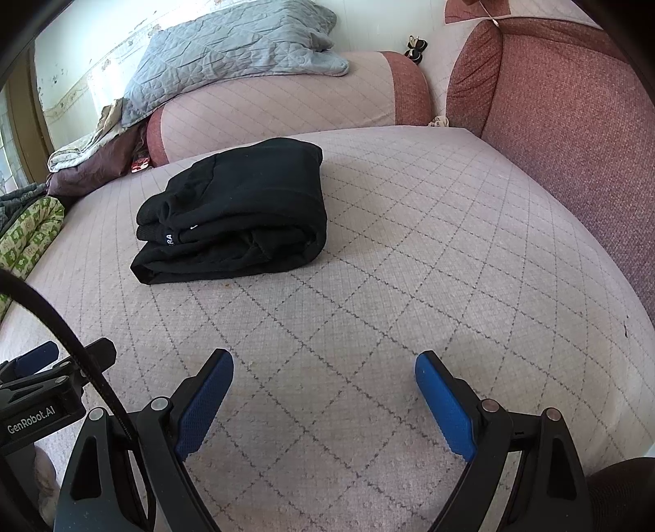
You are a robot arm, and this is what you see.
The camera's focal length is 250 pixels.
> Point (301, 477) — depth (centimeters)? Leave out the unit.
9.1
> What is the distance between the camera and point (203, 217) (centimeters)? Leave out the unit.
17.0
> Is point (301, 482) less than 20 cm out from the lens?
Yes.
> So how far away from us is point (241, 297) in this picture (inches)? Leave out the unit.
7.0
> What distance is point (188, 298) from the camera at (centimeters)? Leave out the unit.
18.3
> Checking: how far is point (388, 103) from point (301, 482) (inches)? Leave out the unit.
25.6
